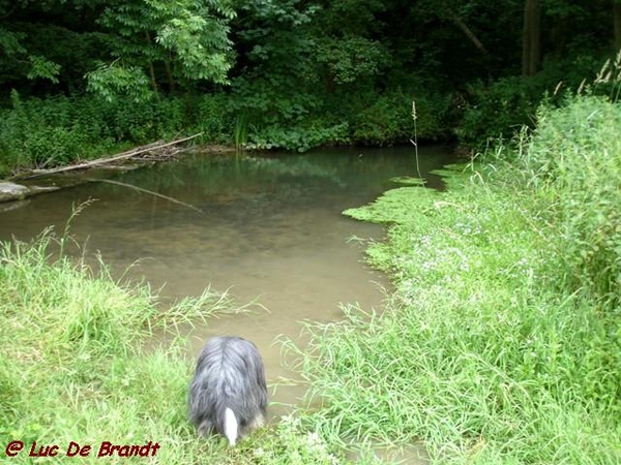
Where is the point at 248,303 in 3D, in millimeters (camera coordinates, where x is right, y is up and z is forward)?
(-446, -514, 4430)

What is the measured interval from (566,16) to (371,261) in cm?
890

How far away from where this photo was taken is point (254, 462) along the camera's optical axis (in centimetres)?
265

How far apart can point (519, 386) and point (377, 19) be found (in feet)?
45.8

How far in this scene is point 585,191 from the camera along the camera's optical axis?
3484 mm

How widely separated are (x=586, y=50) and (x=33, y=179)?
9.95 metres

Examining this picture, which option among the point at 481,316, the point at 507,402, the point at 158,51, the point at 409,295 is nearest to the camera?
the point at 507,402

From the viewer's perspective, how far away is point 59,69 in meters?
10.4

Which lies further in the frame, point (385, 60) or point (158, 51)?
point (385, 60)

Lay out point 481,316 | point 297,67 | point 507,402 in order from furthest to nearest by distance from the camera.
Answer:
point 297,67
point 481,316
point 507,402

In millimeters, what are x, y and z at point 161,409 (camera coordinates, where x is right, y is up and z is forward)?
(-700, -837, 2881)

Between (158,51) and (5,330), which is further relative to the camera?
(158,51)

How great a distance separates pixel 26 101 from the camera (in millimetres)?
10555

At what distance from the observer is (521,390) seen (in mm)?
2832

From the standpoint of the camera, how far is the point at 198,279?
4922 mm

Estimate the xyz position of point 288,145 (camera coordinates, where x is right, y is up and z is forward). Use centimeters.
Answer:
(-43, 169, 1178)

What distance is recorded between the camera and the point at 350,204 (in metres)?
7.58

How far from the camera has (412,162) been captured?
34.0ft

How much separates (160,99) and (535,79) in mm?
6867

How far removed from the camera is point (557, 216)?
4.18 metres

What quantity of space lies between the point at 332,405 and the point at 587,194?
70.6 inches

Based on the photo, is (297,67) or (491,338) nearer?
(491,338)

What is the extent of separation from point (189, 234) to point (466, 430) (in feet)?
13.3
